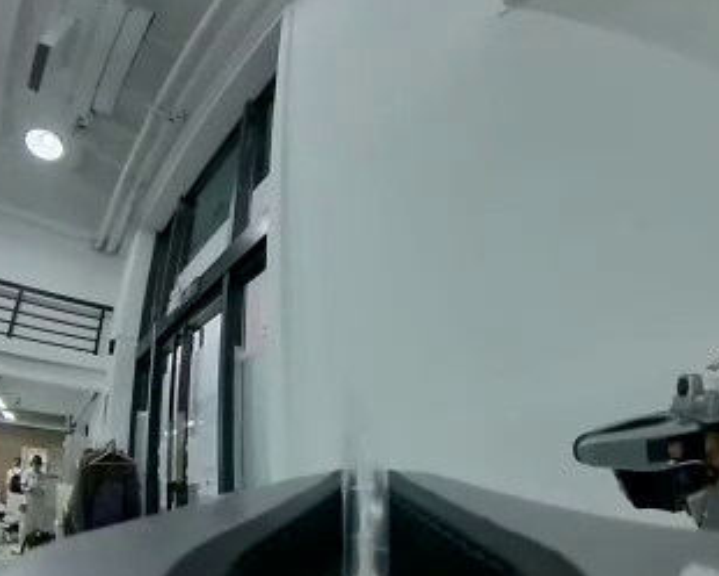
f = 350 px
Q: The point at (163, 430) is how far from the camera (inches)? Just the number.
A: 106.7
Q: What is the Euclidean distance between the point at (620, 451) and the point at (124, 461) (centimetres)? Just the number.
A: 377.9
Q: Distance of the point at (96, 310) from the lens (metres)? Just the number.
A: 4.876
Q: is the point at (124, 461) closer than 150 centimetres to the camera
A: No.
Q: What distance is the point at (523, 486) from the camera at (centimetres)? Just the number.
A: 53.5
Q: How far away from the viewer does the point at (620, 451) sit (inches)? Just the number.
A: 9.7
